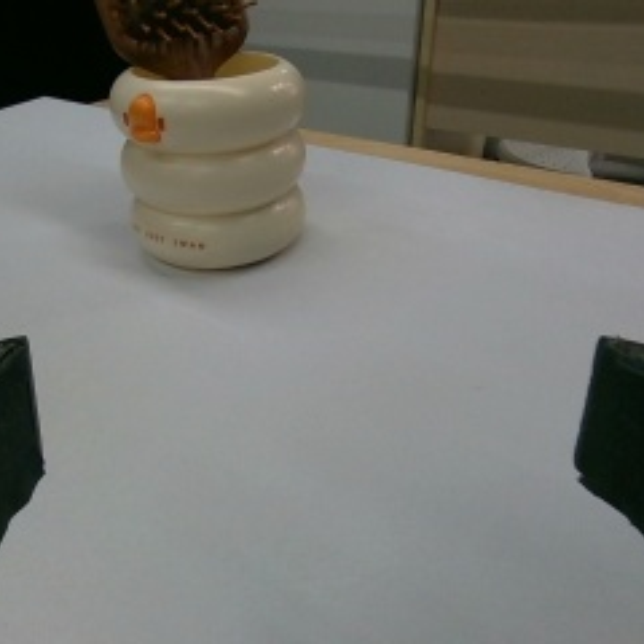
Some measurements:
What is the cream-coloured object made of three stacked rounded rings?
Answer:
A ceramic-looking cup or pot
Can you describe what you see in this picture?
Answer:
A cream ringed pot with an orange beak on its front and a brown, spiky-textured object in its top stands on a white surface, with the two dark fingers of my gripper at the left and right edges.
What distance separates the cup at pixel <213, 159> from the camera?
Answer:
Around 288mm.
